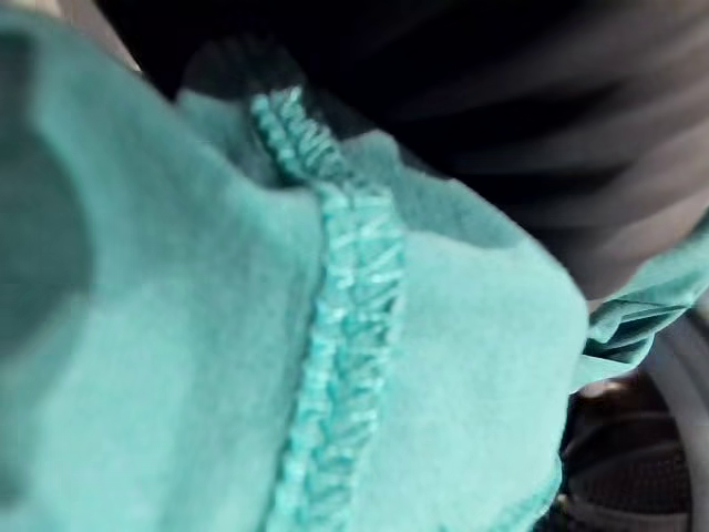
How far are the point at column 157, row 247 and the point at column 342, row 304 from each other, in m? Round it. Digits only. 0.02
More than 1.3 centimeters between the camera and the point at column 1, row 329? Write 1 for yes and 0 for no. 1
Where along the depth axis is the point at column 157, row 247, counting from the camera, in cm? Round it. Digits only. 4
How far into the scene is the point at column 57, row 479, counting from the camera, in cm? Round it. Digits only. 3
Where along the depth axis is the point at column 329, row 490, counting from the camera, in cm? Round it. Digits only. 4
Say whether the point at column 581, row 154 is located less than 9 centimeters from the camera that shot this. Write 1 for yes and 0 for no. 1
